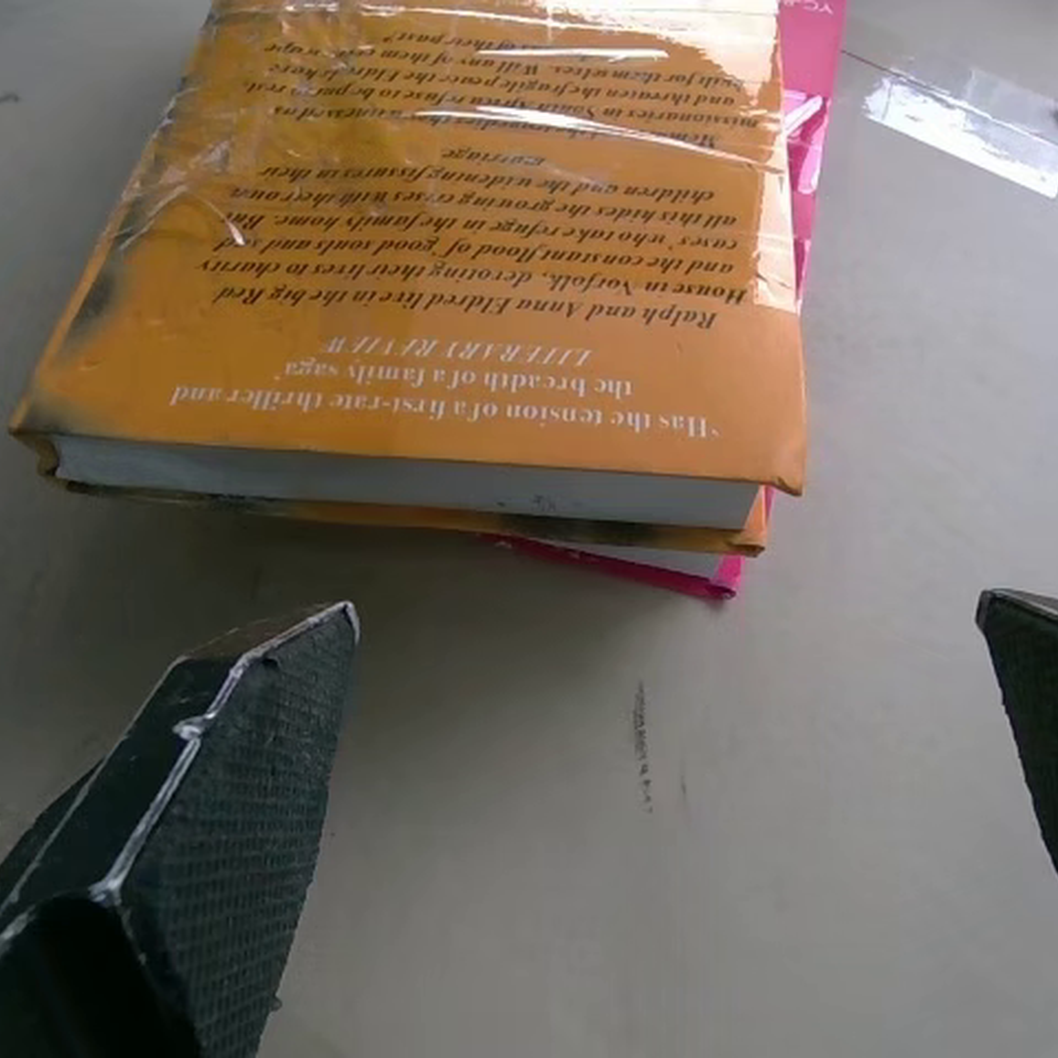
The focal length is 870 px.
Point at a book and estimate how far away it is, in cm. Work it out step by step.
Pixel: (472, 241)
Edge pixels: (105, 228), (798, 280)
Span in the image = √((798 - 105)² + (280 - 228)²) = 695 px
Actual span ≈ 12.5 cm
Distance = focal length × actual span / span in the image = 870 × 12.5 / 695 = 15.6 cm
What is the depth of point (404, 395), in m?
0.14
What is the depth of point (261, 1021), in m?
0.07
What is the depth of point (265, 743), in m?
0.07
